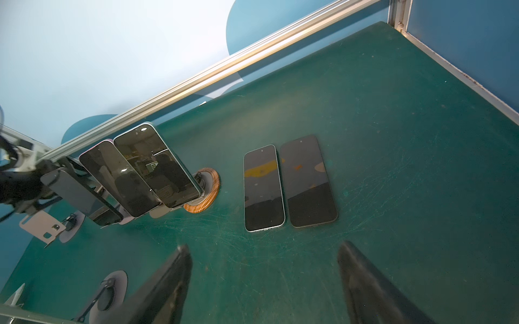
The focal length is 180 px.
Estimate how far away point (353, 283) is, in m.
0.08
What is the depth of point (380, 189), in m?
0.26
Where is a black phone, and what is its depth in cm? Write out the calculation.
Pixel: (141, 145)
Edge pixels: (129, 130), (186, 202)
Size in the image = √((186 - 129)² + (202 - 130)²) = 92 px
Physical size ≈ 14.3 cm
Depth = focal length · physical size / size in the image = 180 · 14.3 / 92 = 28.0 cm
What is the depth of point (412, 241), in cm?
21.5
